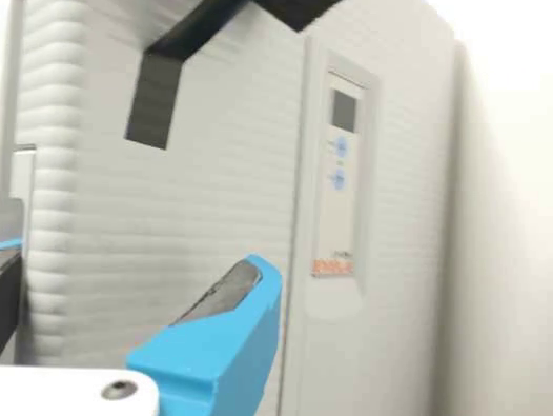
Find the depth of point (x=494, y=114). (Unit: millimeters) Roughly is fine. Answer: around 311mm
What's the distance from my viewpoint to point (x=55, y=142) (millimeters)? Roughly is fine. Answer: around 103mm
In three-dimensional space, how far apart are point (x=55, y=142) and point (x=495, y=118) (millimeters)? Roughly is fine. Answer: around 284mm
Is point (x=470, y=294) nearer than 200mm to the camera or not? Write 1 for yes and 0 for no. Answer: 0
Point (x=495, y=118) — depth (millimeters)? Roughly is fine. Answer: around 311mm
